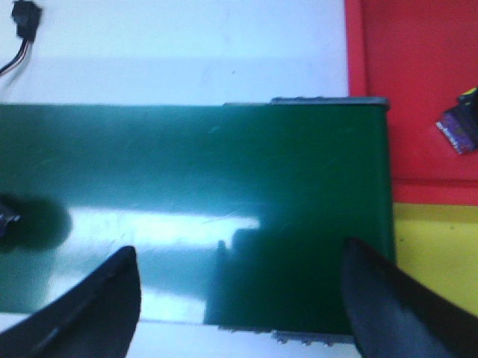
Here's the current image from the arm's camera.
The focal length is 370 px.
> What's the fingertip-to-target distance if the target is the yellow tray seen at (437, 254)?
23.2 centimeters
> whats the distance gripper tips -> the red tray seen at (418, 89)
27.0 centimeters
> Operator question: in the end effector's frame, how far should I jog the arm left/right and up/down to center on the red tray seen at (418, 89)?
right by 15.0 centimeters; up by 2.4 centimeters
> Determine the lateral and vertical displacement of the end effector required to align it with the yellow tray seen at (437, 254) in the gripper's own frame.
right by 15.1 centimeters; down by 9.2 centimeters
